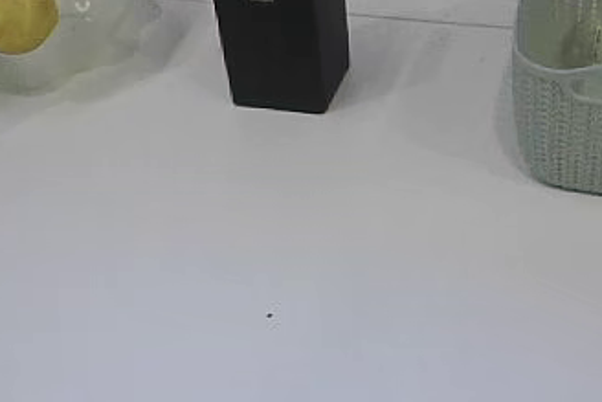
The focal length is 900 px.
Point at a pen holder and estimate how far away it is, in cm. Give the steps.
Position in the image: (281, 28)
Opposite edges: (219, 31), (346, 20)
Span in the image = sqrt((346 - 219)^2 + (31 - 20)^2) = 127 px
Real span: about 9.2 cm
Distance from the camera = focal length * real span / span in the image = 900 * 9.2 / 127 = 65.2 cm
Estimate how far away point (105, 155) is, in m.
0.636
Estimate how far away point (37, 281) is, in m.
0.546
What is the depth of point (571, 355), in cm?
47.8
